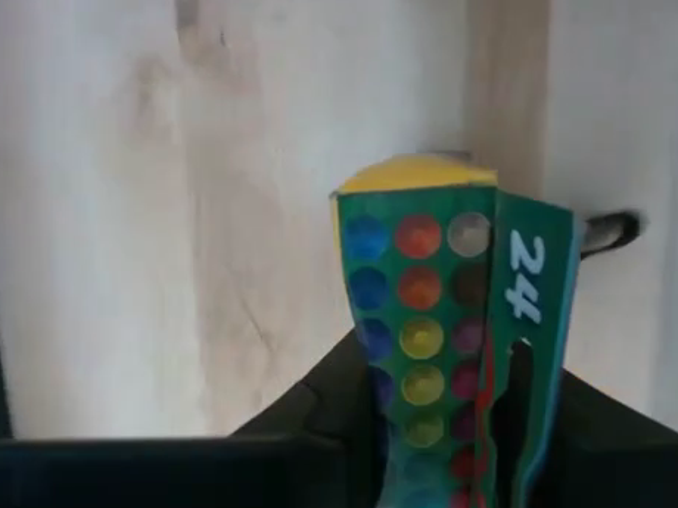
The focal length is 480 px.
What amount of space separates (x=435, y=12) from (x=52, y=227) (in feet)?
0.565

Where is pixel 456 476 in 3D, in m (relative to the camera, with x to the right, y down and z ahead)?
(0.020, 0.038, 0.080)

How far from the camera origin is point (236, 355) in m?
0.198

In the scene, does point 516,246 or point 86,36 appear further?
point 86,36

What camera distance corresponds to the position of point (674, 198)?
0.153 meters

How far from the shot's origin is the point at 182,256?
196mm

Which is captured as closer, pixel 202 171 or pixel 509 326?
pixel 509 326

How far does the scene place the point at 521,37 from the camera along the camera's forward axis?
15.6 centimetres

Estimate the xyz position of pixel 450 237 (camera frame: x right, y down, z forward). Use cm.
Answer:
(1.7, -0.2, 7.2)

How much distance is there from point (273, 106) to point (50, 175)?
9.7 centimetres

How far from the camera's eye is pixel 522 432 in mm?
69

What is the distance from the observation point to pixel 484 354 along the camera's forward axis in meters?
0.075

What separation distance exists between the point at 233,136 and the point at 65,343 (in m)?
0.117

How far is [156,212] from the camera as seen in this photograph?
19.5cm

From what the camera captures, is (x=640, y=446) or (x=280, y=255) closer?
(x=640, y=446)

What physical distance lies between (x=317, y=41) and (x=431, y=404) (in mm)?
139

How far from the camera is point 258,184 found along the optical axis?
0.184 m
